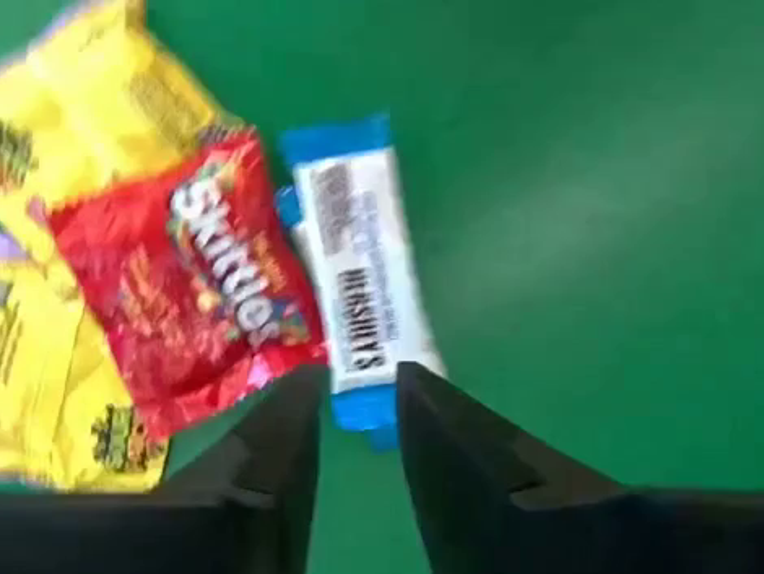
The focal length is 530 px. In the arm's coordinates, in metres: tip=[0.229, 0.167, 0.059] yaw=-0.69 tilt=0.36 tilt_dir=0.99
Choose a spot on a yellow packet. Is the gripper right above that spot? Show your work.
Yellow packet: pixel (90, 113)
Where the gripper would land: (356, 361)
Gap right in the image ≈ -0.085 m
Gap up in the image ≈ 0.081 m
Image right, in the arm's axes = (cos(yaw), sin(yaw)) = (cos(-0.69), sin(-0.69)) = (0.771, -0.637)
Image up, in the arm's axes = (-sin(yaw), cos(yaw)) = (0.637, 0.771)
Move = gap right · image right + gap up · image up = -0.085 · (0.771, -0.637) + 0.081 · (0.637, 0.771) = (-0.014, 0.117) m
New position = tip + move = (0.229, 0.167) + (-0.014, 0.117) = (0.215, 0.284) m
Length of the move = √((-0.014)² + 0.117²) = 0.118 m
Lined up (within 0.02 m)? 0.118 ≥ 0.02, so no
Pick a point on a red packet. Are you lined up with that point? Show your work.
Red packet: pixel (173, 244)
Where the gripper would land: (356, 361)
Gap right in the image ≈ -0.057 m
Gap up in the image ≈ 0.037 m
Image right, in the arm's axes = (cos(yaw), sin(yaw)) = (cos(-0.69), sin(-0.69)) = (0.771, -0.637)
Image up, in the arm's axes = (-sin(yaw), cos(yaw)) = (0.637, 0.771)
Move = gap right · image right + gap up · image up = -0.057 · (0.771, -0.637) + 0.037 · (0.637, 0.771) = (-0.020, 0.065) m
New position = tip + move = (0.229, 0.167) + (-0.020, 0.065) = (0.209, 0.232) m
Length of the move = √((-0.020)² + 0.065²) = 0.068 m
Lined up (within 0.02 m)? 0.068 ≥ 0.02, so no
